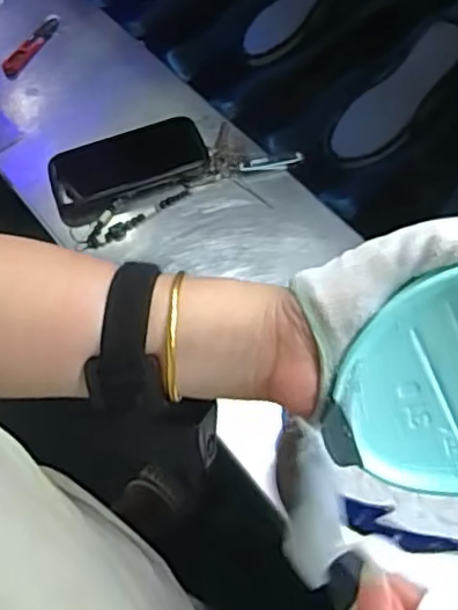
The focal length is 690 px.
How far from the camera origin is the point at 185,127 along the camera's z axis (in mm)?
729

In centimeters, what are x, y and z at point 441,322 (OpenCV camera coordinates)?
(8.7, 0.5, 29.7)

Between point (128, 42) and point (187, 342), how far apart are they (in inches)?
23.58

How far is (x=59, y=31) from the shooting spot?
0.808 meters

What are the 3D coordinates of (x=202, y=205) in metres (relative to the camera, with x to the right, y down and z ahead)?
(-0.027, -0.105, 0.709)

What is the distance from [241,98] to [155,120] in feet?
0.461

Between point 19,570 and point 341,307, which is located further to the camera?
point 341,307

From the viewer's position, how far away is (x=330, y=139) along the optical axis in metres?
0.792

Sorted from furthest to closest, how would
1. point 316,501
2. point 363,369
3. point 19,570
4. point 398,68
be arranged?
point 398,68 > point 363,369 > point 316,501 > point 19,570

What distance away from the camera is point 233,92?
83.3 cm

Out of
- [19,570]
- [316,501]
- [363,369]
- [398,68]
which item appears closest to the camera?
[19,570]

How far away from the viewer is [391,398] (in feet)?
1.022

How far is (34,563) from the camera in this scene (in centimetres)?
24.1

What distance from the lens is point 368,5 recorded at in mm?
866

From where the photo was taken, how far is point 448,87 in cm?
86.3

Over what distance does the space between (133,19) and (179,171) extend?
0.303 metres

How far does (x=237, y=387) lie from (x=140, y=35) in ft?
2.167

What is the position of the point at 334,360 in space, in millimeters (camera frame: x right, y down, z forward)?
(44, 21, 309)

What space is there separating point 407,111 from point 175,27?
316mm

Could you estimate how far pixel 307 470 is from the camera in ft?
0.946

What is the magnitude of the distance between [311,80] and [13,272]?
2.003ft

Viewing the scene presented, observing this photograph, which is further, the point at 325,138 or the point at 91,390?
the point at 325,138

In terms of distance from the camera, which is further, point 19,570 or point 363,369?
point 363,369
